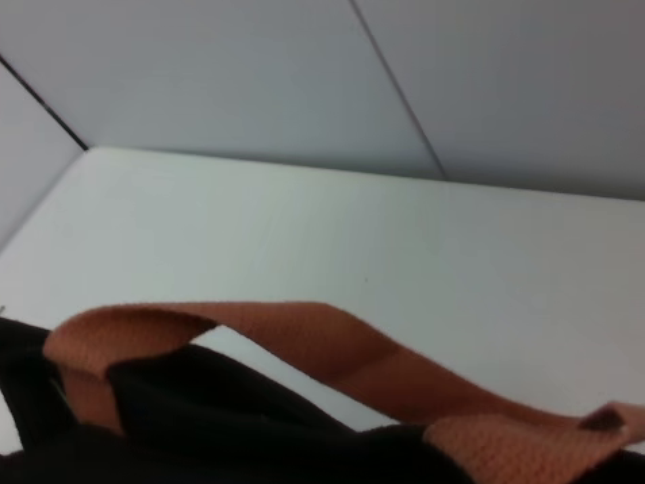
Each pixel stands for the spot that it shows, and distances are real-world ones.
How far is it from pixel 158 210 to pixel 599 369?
39.6 cm

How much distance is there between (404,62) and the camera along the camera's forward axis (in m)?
0.471

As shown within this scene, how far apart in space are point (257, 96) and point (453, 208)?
0.163 meters

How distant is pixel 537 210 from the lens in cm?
49.5

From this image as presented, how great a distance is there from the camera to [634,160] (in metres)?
0.460

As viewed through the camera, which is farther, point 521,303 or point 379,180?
point 379,180

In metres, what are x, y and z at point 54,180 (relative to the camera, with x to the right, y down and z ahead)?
(-0.257, -0.059, 0.780)

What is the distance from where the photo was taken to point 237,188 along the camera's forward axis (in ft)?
2.135

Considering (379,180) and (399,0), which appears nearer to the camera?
(399,0)

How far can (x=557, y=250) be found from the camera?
18.48 inches

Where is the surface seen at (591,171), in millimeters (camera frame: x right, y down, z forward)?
(156, -41, 485)

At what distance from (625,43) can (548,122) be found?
3.13 inches

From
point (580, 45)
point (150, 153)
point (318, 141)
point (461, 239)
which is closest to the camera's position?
point (580, 45)

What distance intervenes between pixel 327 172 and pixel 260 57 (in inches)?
4.33

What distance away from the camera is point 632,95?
0.417m

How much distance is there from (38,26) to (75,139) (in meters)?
0.177

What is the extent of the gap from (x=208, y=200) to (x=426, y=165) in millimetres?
191

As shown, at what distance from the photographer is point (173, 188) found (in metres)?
0.693

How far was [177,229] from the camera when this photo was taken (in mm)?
653

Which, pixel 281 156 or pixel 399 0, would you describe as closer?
pixel 399 0

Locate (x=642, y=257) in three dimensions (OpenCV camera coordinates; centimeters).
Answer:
(16.8, 0.8, 44.1)

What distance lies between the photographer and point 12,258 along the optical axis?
2.452ft

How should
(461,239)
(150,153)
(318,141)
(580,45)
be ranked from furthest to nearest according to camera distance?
(150,153) → (318,141) → (461,239) → (580,45)
